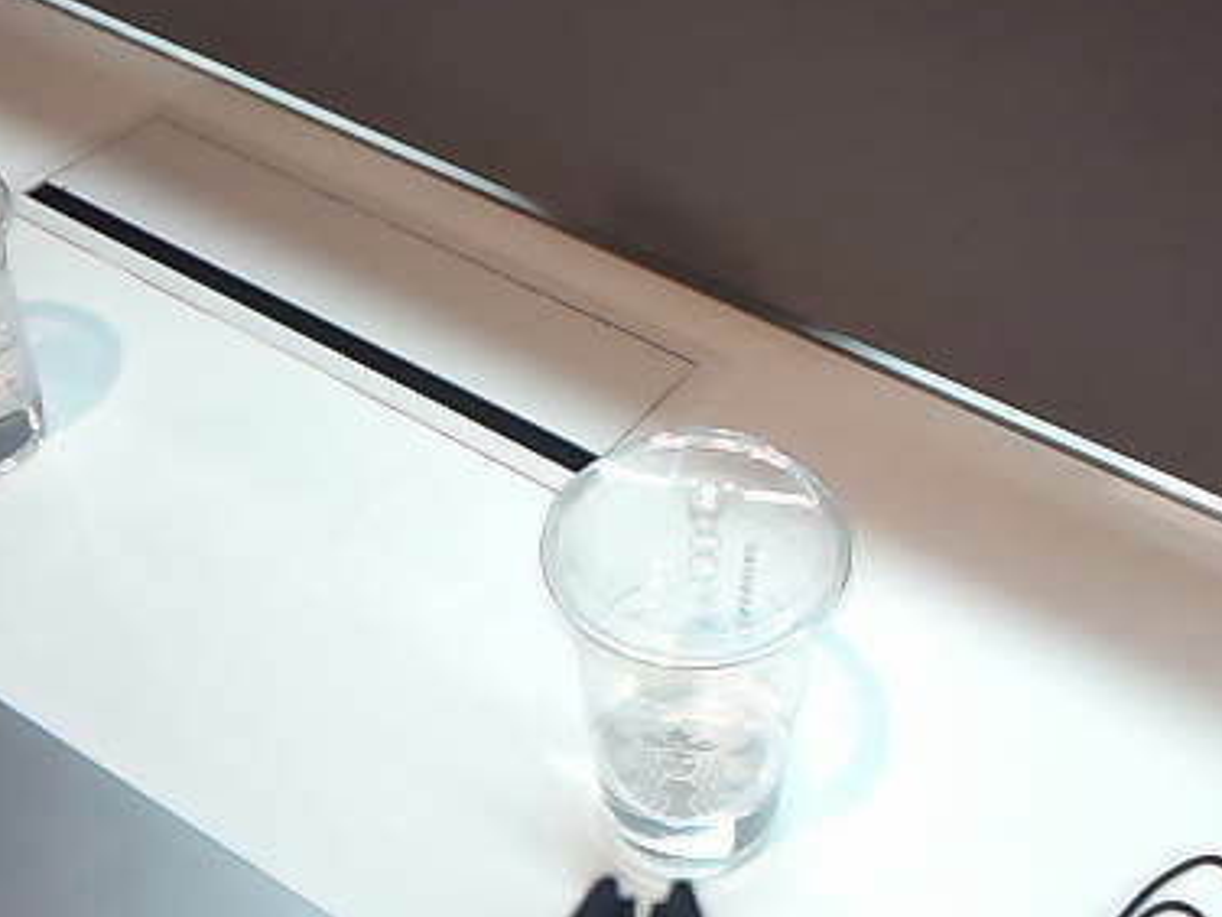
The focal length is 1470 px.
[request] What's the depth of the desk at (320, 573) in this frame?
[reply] ~0.626 m
